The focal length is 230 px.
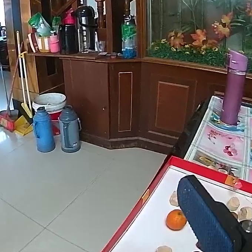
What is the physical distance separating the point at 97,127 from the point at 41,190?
67.8 centimetres

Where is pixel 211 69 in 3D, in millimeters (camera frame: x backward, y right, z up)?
(-1372, 564, 349)

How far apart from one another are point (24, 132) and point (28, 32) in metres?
0.922

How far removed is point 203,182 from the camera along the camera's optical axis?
42.6 cm

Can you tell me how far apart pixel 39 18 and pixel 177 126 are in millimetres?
1416

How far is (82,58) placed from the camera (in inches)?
61.73

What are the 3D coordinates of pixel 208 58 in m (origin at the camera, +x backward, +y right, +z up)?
(-1.425, 0.578, 0.439)

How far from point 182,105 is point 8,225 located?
1368 millimetres

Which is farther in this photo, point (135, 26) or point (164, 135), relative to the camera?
point (164, 135)

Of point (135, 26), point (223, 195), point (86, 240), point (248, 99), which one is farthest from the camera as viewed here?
point (135, 26)

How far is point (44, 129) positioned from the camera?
5.456 ft

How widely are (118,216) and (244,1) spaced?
5.026 feet

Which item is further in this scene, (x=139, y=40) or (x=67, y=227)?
(x=139, y=40)

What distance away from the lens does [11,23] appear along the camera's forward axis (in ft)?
5.957

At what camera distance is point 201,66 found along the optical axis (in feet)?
4.627

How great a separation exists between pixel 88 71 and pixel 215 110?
109.9 centimetres

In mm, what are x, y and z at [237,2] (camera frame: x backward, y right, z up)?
(-1183, 760, 759)

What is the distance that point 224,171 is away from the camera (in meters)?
0.475

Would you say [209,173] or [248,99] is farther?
[248,99]

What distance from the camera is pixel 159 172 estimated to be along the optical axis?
1.338ft

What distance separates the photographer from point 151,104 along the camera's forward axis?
66.87 inches

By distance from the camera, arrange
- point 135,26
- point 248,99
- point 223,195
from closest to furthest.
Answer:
point 223,195
point 248,99
point 135,26

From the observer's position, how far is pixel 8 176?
1434mm
